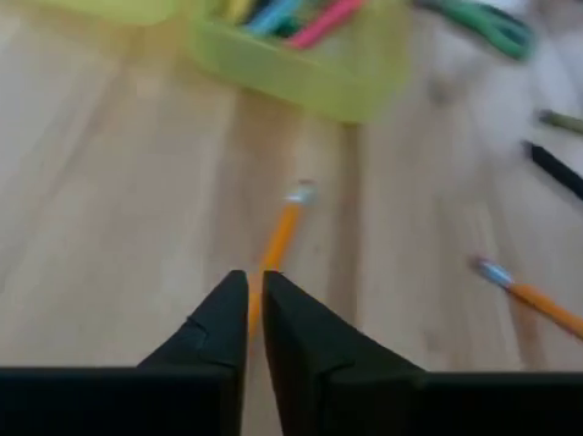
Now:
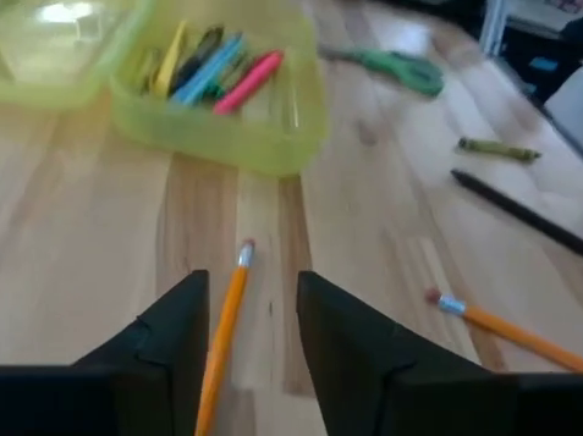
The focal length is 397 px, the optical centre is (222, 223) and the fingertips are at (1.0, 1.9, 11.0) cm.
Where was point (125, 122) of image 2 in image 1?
[197, 48]
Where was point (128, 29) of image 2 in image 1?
out of view
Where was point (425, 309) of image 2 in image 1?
[469, 275]
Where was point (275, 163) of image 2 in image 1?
[341, 108]
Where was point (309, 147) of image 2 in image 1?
[378, 96]
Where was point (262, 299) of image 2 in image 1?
[308, 242]
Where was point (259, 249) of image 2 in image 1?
[314, 190]
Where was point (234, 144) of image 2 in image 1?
[302, 84]
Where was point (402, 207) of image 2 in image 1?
[463, 170]
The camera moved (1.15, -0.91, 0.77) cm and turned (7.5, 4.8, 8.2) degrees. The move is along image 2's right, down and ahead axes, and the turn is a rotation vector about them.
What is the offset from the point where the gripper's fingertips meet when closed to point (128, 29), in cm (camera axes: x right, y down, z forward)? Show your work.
Same point in image 1: out of view, so can't triangulate
Depth: about 29.1 cm
Right of the camera = (x - centre x) * depth / focal length = (128 - 222) * 29.1 / 397 = -6.9 cm
Down from the camera = (y - centre y) * depth / focal length = (29 - 223) * 29.1 / 397 = -14.2 cm
Offset = (right, down, depth) - fingertips = (-6.9, -14.2, 29.1) - (1.0, 1.9, 11.0) = (-7.9, -16.1, 18.1) cm
Would closing now pinch that exact spot? no
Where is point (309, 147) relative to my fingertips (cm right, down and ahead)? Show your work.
Same point in image 1: (378, 96)
Lens distortion: small, but the shift is too small to rely on once the turn is undone
Depth: about 25.0 cm
Right of the camera = (x - centre x) * depth / focal length = (309 - 222) * 25.0 / 397 = 5.5 cm
Down from the camera = (y - centre y) * depth / focal length = (147 - 223) * 25.0 / 397 = -4.8 cm
Offset = (right, down, depth) - fingertips = (5.5, -4.8, 25.0) - (1.0, 1.9, 11.0) = (4.5, -6.7, 14.0) cm
Would closing now pinch that exact spot? no
